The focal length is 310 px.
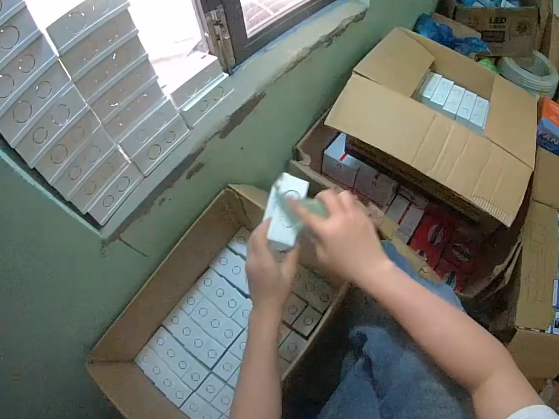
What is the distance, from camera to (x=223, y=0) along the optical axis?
422mm

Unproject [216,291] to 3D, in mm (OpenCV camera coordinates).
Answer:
(-149, 193, 691)

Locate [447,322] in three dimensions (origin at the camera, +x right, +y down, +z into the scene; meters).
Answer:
(0.188, 0.129, 0.287)

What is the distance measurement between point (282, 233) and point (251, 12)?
3.212 ft

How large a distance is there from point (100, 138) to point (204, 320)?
0.475 meters

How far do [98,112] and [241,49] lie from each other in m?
0.326

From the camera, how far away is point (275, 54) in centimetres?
56.3

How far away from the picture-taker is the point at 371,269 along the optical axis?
36.5cm

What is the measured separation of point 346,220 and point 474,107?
24.52 inches

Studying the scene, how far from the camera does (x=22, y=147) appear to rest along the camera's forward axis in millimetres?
247

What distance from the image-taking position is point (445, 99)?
2.355ft

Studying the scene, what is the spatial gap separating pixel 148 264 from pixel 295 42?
539mm

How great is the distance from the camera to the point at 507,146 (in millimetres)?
520

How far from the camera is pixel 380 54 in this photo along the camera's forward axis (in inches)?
26.16

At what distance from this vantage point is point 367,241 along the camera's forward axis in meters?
0.386

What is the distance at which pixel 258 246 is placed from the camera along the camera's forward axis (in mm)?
423

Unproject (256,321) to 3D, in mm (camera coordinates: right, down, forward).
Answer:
(-33, 162, 417)
